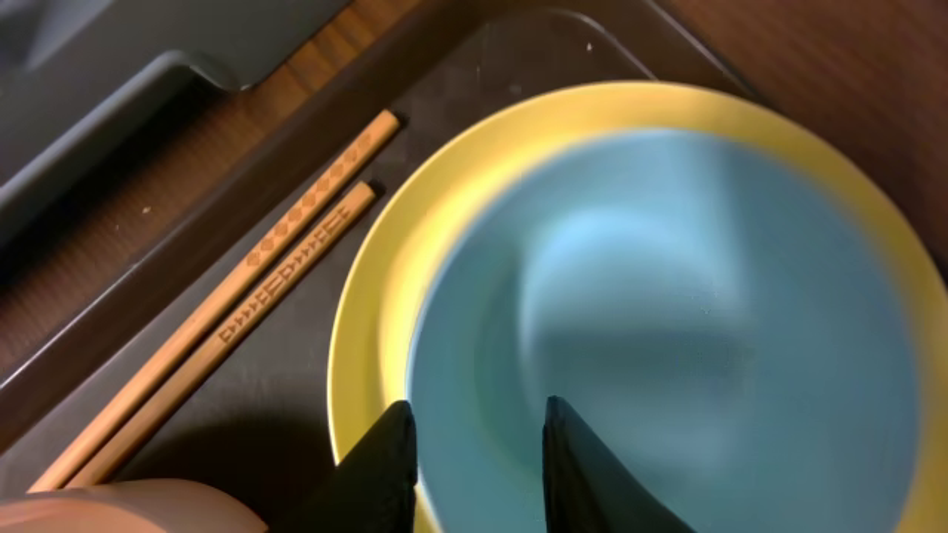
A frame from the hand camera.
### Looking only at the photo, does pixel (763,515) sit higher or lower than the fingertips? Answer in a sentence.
Pixel (763,515) is lower in the photo.

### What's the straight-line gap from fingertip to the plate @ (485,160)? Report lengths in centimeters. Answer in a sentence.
The plate @ (485,160) is located 9.0 cm from the end effector's fingertips.

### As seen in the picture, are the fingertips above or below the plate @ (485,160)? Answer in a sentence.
The fingertips appear below the plate @ (485,160) in the picture.

